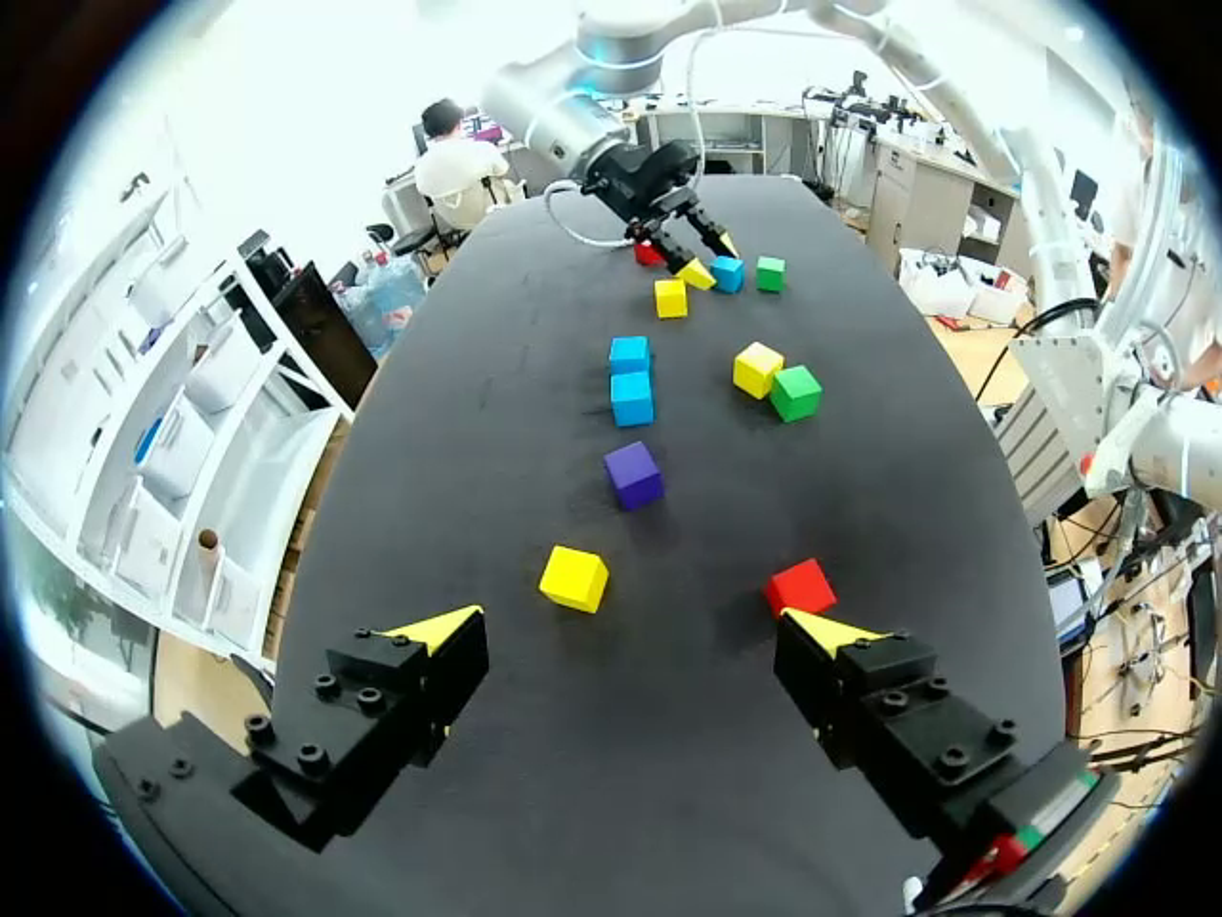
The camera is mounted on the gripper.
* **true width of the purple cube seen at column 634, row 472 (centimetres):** 3.0
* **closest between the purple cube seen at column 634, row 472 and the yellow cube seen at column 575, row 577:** yellow cube
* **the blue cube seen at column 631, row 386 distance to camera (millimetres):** 310
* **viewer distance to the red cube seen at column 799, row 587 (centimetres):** 20.8
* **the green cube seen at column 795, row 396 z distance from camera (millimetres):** 284
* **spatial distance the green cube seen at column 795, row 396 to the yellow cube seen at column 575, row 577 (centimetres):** 20.5
